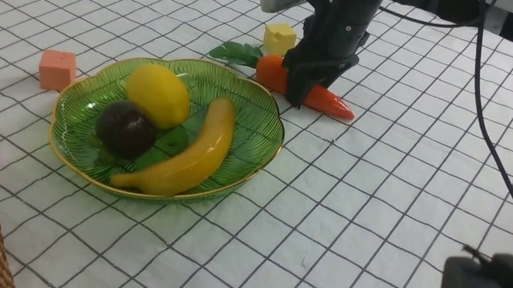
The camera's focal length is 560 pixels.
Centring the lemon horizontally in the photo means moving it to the right.
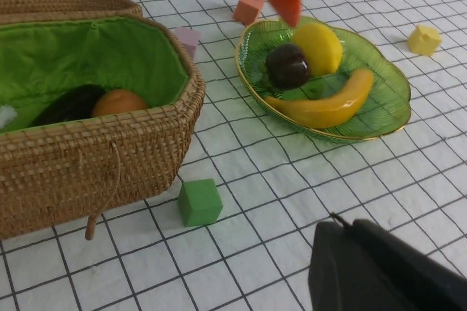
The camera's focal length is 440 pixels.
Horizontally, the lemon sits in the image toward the right.
